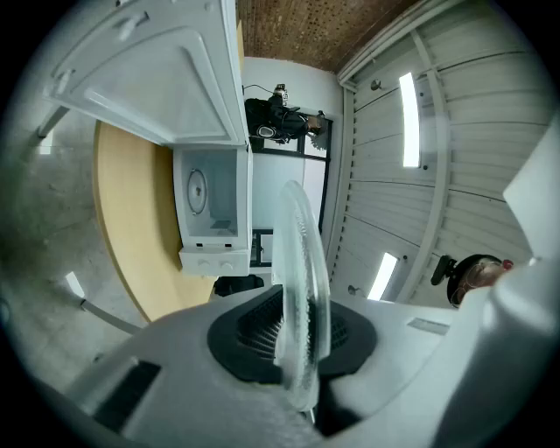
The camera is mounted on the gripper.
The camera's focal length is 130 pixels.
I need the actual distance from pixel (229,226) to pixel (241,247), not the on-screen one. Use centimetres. 12.5 centimetres
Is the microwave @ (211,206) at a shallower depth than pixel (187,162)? nope
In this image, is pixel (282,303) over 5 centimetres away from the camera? yep
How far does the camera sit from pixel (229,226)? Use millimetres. 504 millimetres
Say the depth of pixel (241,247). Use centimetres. 42.9 centimetres
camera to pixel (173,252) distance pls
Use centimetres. 35.3 centimetres
